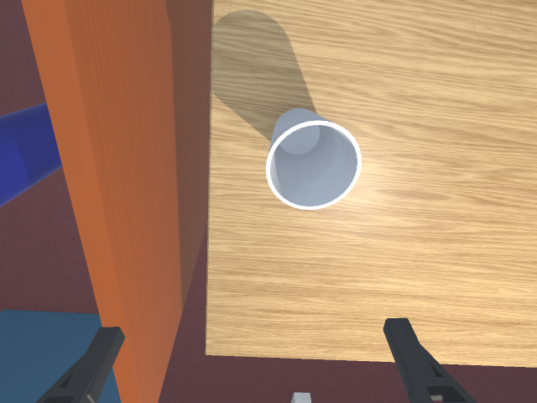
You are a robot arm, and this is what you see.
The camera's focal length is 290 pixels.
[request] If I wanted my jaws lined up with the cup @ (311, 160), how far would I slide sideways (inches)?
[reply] About 2.0 inches right.
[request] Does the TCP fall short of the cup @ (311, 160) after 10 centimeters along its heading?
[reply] yes
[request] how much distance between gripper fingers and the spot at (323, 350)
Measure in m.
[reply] 0.407 meters, roughly.
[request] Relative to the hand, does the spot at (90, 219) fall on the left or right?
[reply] Hmm, left.
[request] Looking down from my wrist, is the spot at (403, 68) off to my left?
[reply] no
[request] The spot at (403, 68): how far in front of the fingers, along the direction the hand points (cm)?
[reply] Something like 21.2 centimeters.
